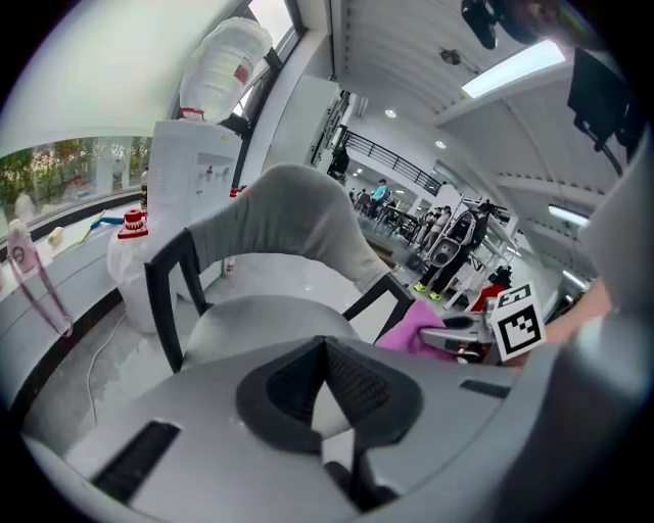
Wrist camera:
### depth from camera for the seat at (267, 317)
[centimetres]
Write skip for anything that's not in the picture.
36.2 centimeters

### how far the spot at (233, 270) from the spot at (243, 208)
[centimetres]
86.7 centimeters

